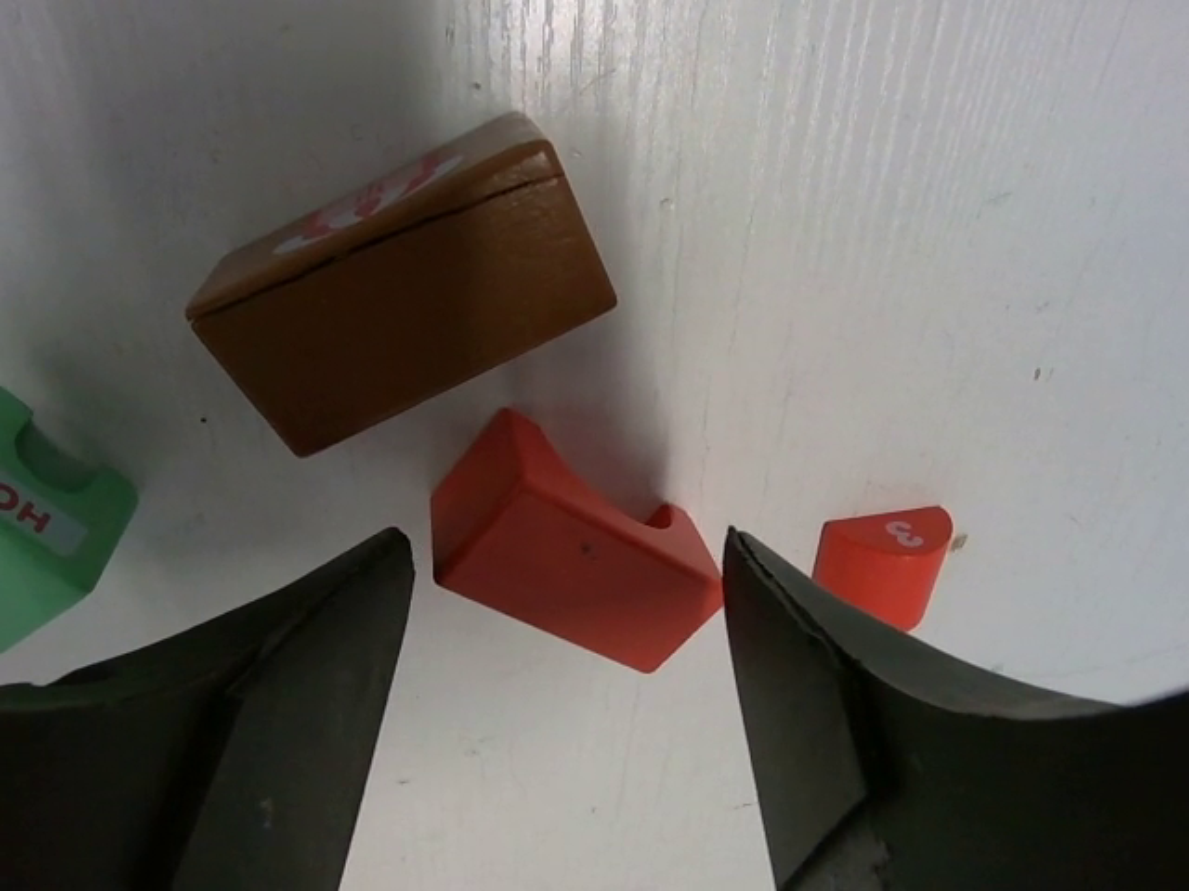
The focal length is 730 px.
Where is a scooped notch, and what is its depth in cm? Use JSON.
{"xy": [539, 539], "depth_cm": 13.5}
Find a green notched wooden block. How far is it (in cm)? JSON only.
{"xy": [47, 511], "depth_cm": 12.7}
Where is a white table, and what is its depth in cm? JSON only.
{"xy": [892, 223], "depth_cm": 15.3}
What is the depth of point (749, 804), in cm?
27.4
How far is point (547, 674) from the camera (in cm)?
20.8
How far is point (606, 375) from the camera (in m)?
0.159
